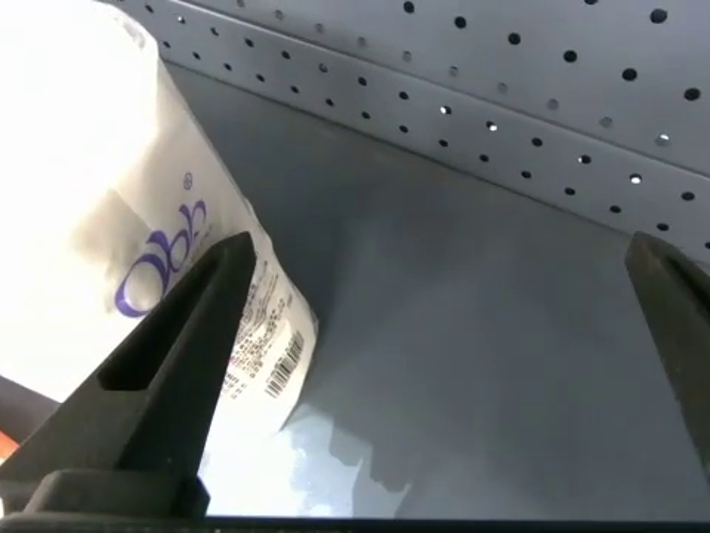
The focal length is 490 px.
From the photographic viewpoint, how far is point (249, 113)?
318 millimetres

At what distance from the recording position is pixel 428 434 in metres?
0.202

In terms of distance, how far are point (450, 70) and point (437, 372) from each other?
14.8cm

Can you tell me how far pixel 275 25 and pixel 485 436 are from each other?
0.796 ft

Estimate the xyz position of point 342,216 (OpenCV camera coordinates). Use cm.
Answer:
(-0.7, -2.6, 26.2)

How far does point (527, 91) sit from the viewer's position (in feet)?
0.739

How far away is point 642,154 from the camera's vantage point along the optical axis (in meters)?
0.214

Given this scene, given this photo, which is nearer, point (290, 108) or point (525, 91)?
point (525, 91)

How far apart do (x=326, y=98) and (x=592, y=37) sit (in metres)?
0.154

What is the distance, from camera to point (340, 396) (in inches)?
8.38

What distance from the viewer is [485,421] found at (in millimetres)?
203

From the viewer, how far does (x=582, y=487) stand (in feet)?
0.614

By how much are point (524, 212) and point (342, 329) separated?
0.377 feet

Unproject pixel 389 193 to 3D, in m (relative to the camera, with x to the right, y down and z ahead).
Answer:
(0.019, -0.040, 0.266)

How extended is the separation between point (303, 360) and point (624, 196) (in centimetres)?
17.3

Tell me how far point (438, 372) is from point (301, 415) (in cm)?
6.2

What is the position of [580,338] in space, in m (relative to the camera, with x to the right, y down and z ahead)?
(0.105, 0.034, 0.219)

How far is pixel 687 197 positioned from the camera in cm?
21.5

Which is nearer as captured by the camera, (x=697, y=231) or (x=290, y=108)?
(x=697, y=231)

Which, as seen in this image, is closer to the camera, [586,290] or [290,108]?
[586,290]

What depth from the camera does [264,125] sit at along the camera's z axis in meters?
0.311
